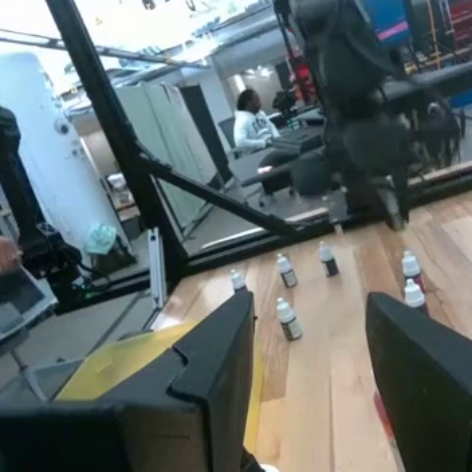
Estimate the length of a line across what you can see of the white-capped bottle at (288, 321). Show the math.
Physical span ≈ 4.8 cm
Edge pixels: (279, 300), (296, 339)
Apparent span = √((296 − 279)² + (339 − 300)²) = 43 px
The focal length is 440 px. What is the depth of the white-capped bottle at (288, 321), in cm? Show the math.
Depth = focal length × physical span ÷ apparent span = 440 × 4.8 ÷ 43 = 49.1 cm
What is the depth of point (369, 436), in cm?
32.3
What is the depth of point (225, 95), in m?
4.51
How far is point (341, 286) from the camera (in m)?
0.57
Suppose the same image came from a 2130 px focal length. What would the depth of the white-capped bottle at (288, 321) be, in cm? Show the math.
Depth = focal length × physical span ÷ apparent span = 2130 × 4.8 ÷ 43 = 237.8 cm
